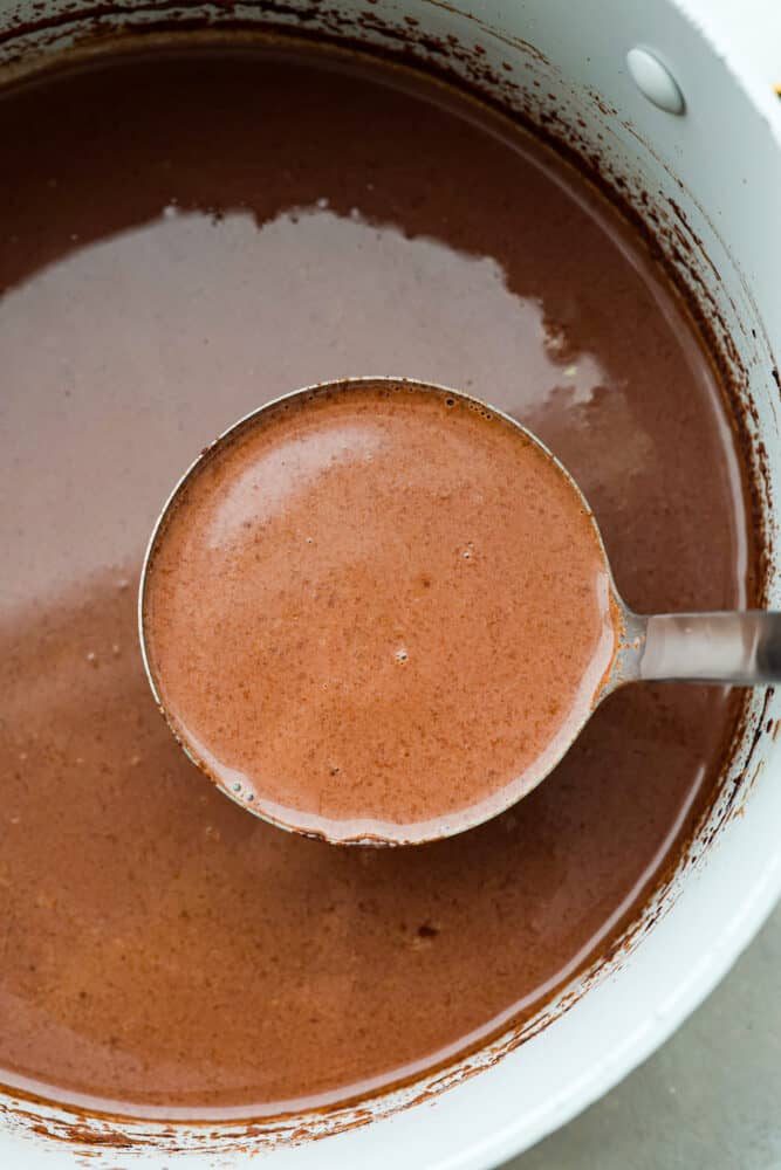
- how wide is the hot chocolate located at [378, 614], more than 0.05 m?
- Yep
